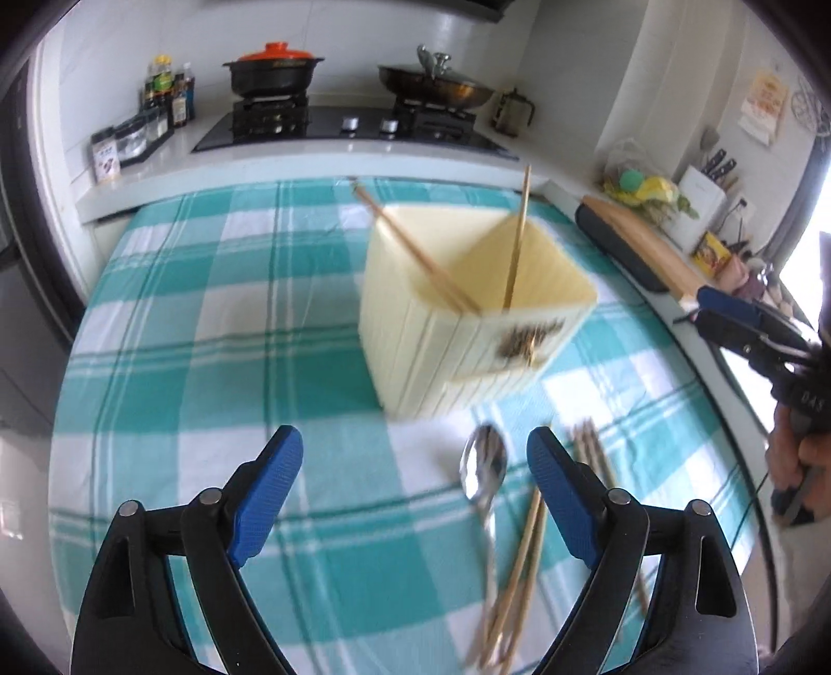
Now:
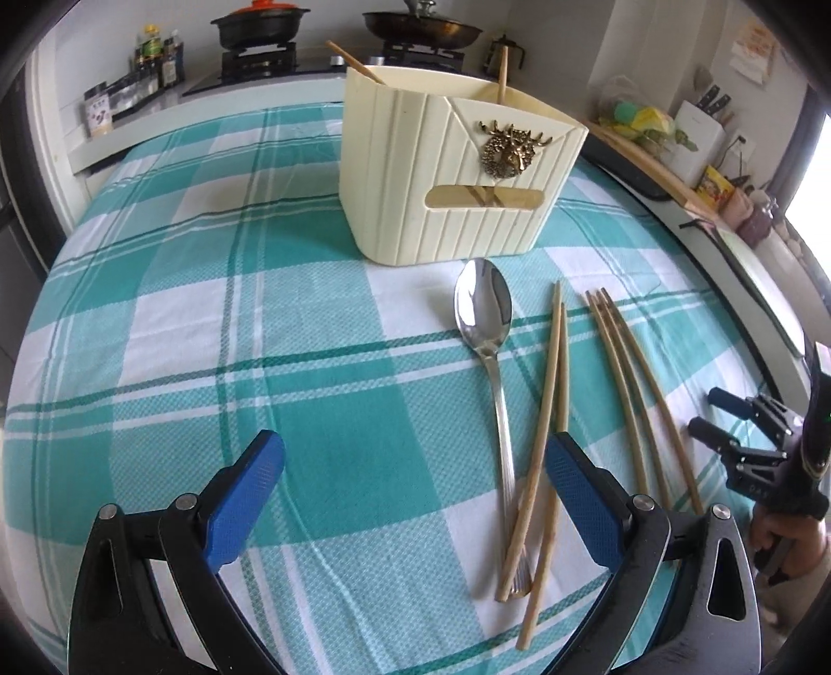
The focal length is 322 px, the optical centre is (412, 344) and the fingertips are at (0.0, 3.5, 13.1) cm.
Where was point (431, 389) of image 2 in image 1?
[440, 533]
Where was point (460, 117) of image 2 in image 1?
[486, 330]
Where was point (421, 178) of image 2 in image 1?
[445, 368]
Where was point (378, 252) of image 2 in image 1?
[399, 410]
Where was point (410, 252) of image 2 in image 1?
[428, 411]
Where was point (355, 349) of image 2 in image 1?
[382, 503]
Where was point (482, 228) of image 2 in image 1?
[491, 387]
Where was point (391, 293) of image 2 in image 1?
[409, 450]
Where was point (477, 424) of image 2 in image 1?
[472, 558]
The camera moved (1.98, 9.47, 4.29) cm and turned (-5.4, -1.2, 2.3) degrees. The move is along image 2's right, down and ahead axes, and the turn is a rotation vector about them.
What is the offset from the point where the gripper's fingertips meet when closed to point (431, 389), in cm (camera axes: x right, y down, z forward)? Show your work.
In image 1: (440, 533)
Lens distortion: too large to triangulate
Depth by eye ≈ 17.7 cm
Right of the camera = (x - centre x) × depth / focal length = (431 - 412) × 17.7 / 322 = 1.0 cm
Down from the camera = (y - centre y) × depth / focal length = (389 - 344) × 17.7 / 322 = 2.5 cm
From the fingertips = (right, down, depth) - fingertips = (1.0, 2.5, 17.7) - (0.0, 3.5, 13.1) = (1.0, -1.0, 4.6) cm
Is that point where the fingertips would close? no
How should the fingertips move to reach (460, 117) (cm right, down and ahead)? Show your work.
In image 1: (486, 330)
Lens distortion: too large to triangulate
Depth by eye ≈ 14.0 cm
Right of the camera ≈ 2.6 cm
Down from the camera ≈ -12.2 cm
From the fingertips = (right, down, depth) - fingertips = (2.6, -12.2, 14.0) - (0.0, 3.5, 13.1) = (2.6, -15.7, 0.9) cm
Is that point where the fingertips would close? no
